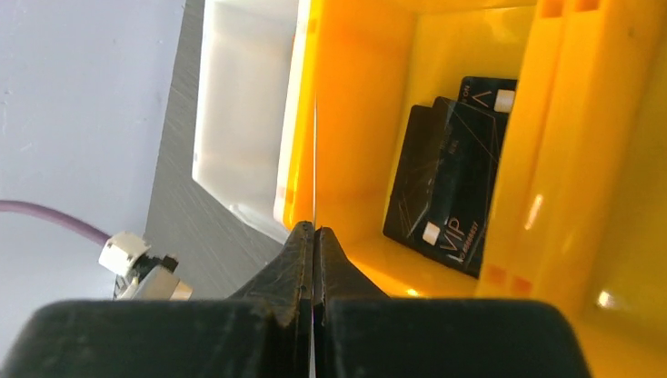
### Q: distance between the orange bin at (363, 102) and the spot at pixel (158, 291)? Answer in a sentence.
It's about 14.7 cm.

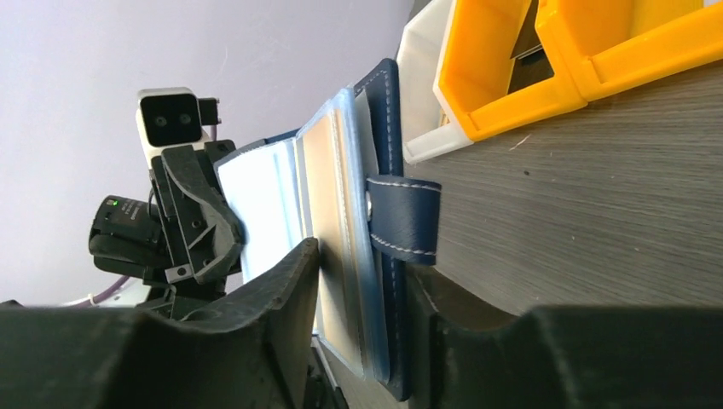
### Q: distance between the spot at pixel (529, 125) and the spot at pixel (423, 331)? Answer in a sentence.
It's about 31.4 cm.

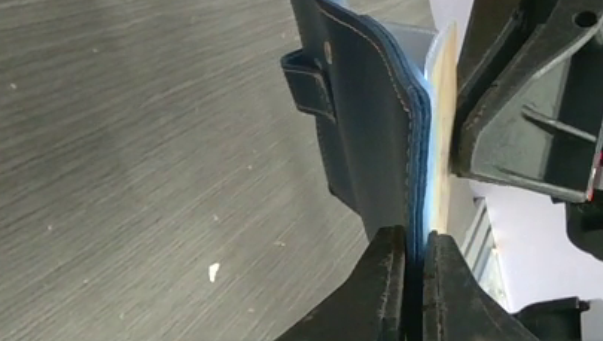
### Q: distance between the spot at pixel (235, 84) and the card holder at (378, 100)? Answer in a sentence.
It's about 24.1 cm.

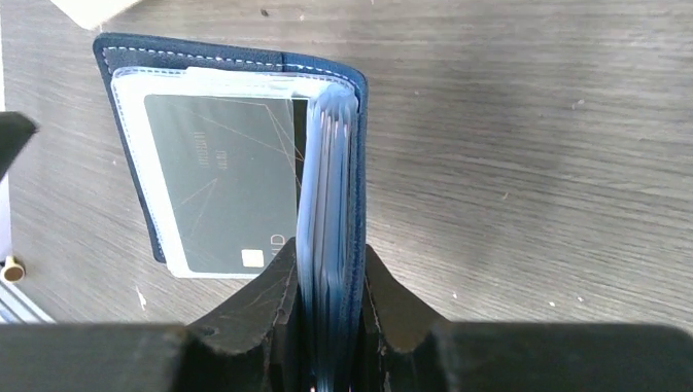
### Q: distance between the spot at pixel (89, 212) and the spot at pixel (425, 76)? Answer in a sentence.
It's about 38.0 cm.

